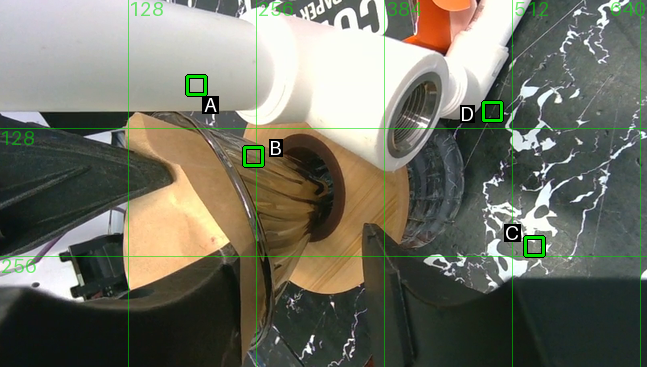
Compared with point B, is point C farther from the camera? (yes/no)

yes

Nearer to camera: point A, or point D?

point A

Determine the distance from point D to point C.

roughly 9.0 cm

